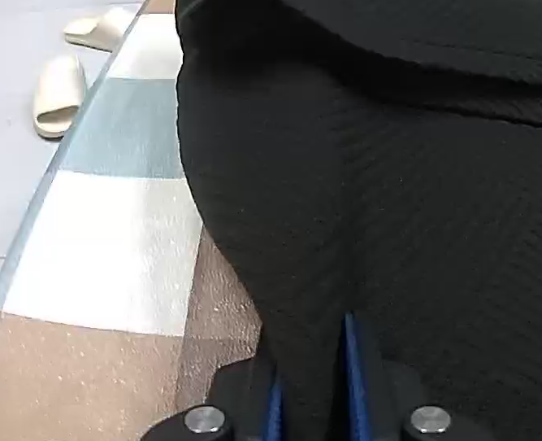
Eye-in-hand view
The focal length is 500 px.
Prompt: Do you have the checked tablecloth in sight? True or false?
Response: True.

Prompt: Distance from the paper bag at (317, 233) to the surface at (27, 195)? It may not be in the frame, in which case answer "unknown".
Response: unknown

